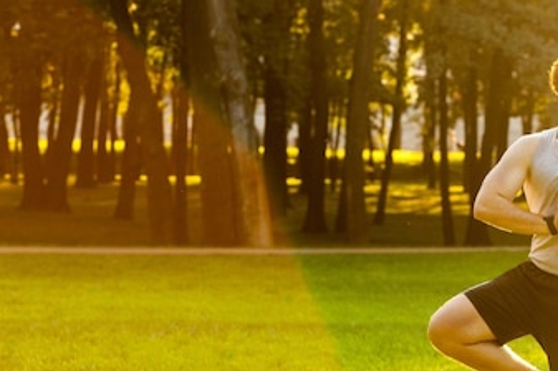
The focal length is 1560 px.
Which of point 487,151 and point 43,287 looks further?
point 487,151

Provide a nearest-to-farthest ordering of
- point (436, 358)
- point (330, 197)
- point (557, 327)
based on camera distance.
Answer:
point (557, 327), point (436, 358), point (330, 197)

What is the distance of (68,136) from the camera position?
145 feet

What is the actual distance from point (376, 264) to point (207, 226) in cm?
550

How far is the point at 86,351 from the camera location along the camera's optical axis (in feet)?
48.6

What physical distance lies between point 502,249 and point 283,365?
19.2 m

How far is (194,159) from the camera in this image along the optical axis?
224 ft

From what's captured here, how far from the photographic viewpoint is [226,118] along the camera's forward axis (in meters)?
29.2

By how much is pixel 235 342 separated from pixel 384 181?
29732mm

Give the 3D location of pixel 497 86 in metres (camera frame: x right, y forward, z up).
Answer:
(5.23, 37.25, 2.36)

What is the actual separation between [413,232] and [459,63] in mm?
7904

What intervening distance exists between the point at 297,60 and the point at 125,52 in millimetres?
5240

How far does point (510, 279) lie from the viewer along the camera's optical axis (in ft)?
23.0

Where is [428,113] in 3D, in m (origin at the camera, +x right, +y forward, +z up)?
(5.31, 55.65, 2.57)

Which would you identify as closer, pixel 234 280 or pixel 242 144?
pixel 234 280

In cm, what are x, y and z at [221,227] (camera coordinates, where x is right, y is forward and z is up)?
(-116, 3136, -84)

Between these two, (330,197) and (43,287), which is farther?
(330,197)

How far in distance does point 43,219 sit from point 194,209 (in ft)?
29.7

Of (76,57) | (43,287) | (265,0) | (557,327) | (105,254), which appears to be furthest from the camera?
(76,57)

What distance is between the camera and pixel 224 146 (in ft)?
97.8

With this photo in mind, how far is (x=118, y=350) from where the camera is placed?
15.0 m

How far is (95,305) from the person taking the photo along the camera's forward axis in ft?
63.2

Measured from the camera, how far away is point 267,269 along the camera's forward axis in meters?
25.0
